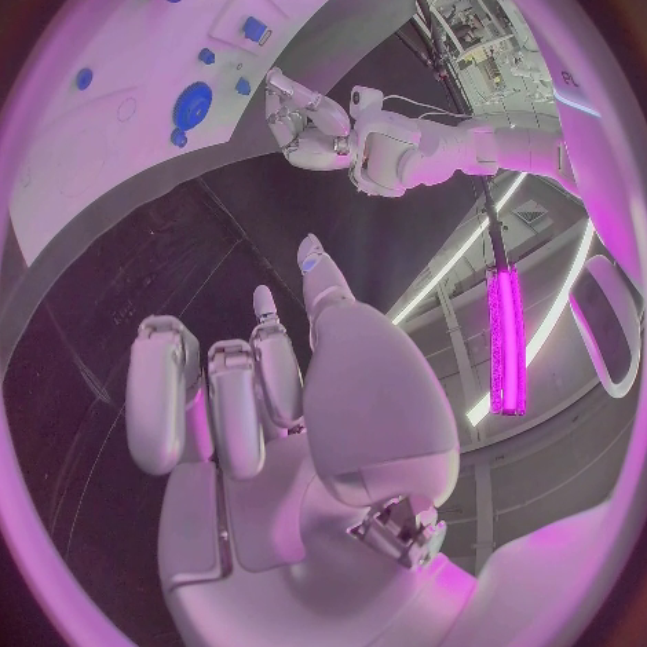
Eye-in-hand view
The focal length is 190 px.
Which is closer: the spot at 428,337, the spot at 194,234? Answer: The spot at 194,234.
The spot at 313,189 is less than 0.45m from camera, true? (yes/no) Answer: No.
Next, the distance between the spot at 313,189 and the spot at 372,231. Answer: 0.425m.
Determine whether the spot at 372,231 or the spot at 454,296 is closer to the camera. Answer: The spot at 372,231.
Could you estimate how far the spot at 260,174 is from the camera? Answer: 0.786m.
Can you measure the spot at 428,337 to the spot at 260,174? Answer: 2.737m.
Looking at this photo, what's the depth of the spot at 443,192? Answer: 1.021m.
